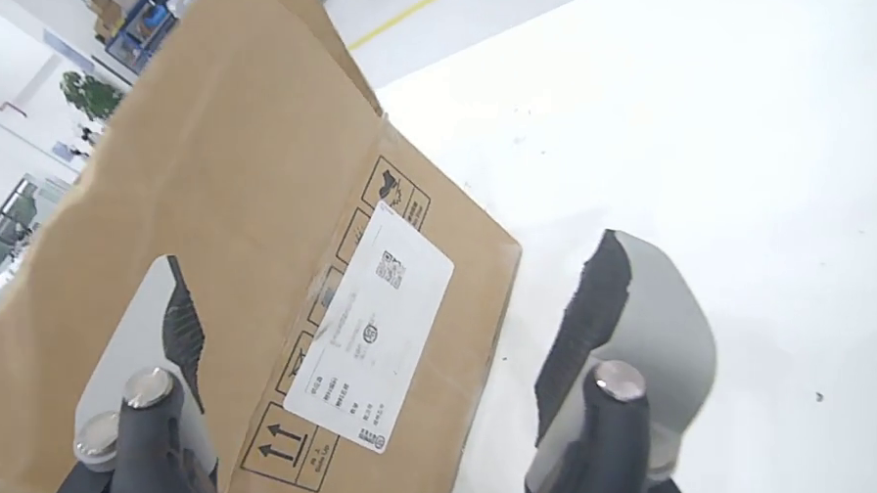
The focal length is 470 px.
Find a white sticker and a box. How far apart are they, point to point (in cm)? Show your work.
White sticker: pixel (351, 385), depth ≈ 26.6 cm
Box: pixel (252, 152), depth ≈ 23.5 cm
Difference in the image plane ≈ 13.4 cm
Depth difference = 26.6 - 23.5 = 3.1 cm
Straight-line distance = √(difference in the image plane² + depth difference²) = √(13.4² + 3.1²) = 13.8 cm
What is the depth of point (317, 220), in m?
0.258
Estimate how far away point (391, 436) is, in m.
0.280
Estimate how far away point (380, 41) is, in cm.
290.8
